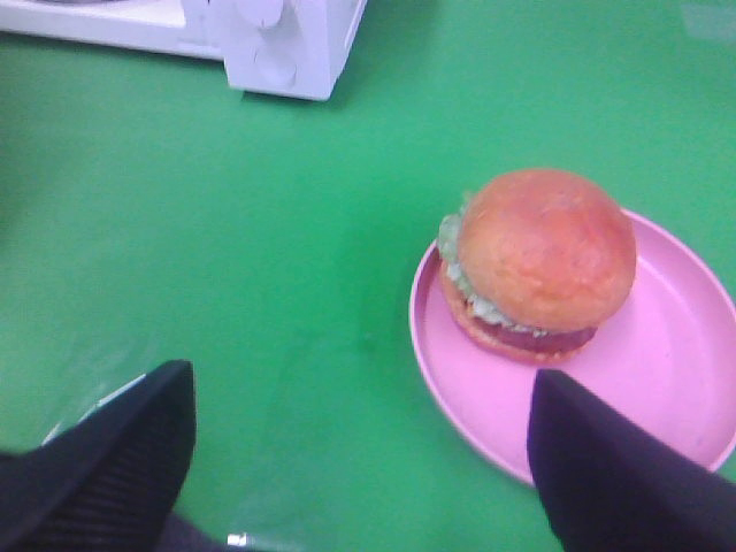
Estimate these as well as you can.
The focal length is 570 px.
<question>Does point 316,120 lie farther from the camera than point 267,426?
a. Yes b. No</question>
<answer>a</answer>
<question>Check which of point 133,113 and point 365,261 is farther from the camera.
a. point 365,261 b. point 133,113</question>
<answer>b</answer>
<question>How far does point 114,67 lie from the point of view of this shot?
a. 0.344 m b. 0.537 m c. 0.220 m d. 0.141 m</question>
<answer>b</answer>
